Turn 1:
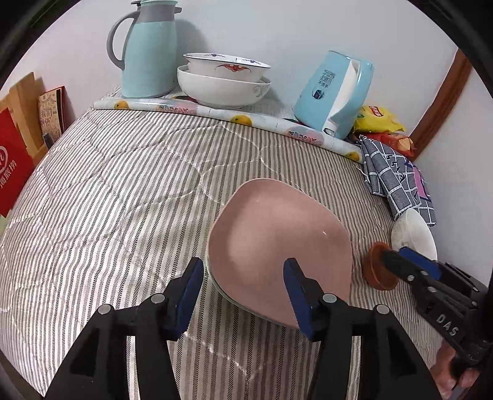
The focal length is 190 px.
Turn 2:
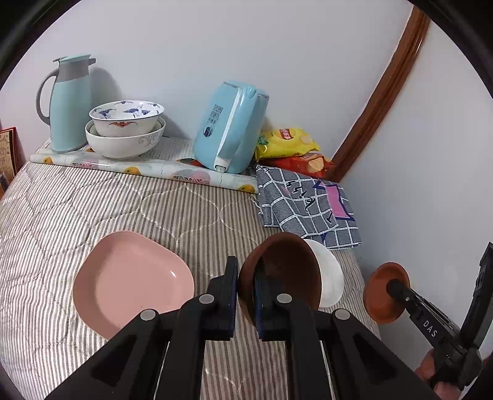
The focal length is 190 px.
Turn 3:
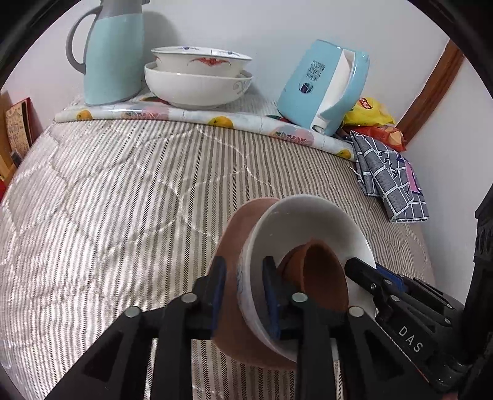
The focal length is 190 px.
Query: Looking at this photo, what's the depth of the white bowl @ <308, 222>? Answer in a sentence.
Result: Measured from the camera, the white bowl @ <308, 222> is 14.4cm away.
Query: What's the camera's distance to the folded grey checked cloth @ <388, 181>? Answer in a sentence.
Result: The folded grey checked cloth @ <388, 181> has a depth from the camera of 26.6cm.
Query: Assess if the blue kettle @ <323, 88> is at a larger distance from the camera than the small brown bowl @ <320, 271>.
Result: Yes.
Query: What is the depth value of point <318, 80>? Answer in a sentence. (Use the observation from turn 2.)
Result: Point <318, 80> sits 41.5cm from the camera.
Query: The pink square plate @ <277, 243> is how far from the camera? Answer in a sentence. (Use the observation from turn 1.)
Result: The camera is separated from the pink square plate @ <277, 243> by 18.8cm.
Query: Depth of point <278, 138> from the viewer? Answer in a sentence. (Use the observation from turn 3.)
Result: The distance from the camera to point <278, 138> is 30.7cm.
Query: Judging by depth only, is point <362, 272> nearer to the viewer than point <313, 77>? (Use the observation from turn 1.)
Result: Yes.
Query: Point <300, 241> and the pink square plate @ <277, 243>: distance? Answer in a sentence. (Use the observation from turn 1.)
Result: The vector from point <300, 241> to the pink square plate @ <277, 243> has a length of 2.5cm.
